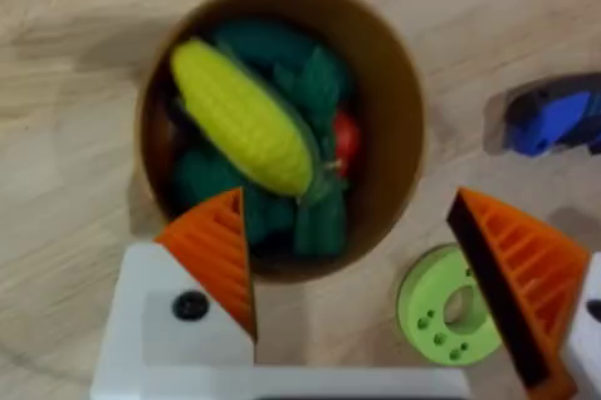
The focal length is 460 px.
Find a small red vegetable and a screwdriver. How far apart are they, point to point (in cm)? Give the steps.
Small red vegetable: at (345, 138), depth ≈ 28.6 cm
Screwdriver: at (580, 112), depth ≈ 31.2 cm
Gap across the image ≈ 16.8 cm
Depth gap = 31.2 − 28.6 = 2.6 cm
Distance = √(gap across the image² + depth gap²) = √(16.8² + 2.6²) = 17.0 cm
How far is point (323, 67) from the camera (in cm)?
26.2
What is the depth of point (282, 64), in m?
0.270
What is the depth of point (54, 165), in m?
0.301
